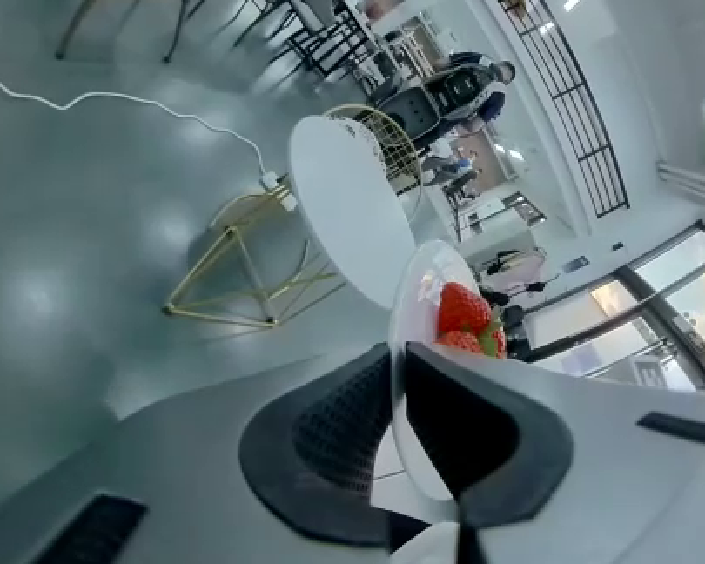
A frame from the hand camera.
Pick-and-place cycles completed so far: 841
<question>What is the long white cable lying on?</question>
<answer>Floor</answer>
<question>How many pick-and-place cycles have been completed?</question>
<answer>841 pick-and-place cycles have been completed.</answer>
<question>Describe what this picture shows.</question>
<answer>A gripper with dark fingers holds a white plate of strawberries near a small white table with gold legs in a large, bright room.</answer>
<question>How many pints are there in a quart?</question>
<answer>Two pints</answer>
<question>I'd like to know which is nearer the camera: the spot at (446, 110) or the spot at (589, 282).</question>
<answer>The spot at (446, 110) sits closer.</answer>
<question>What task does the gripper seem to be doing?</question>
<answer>It seems to be moving a plate of strawberries.</answer>
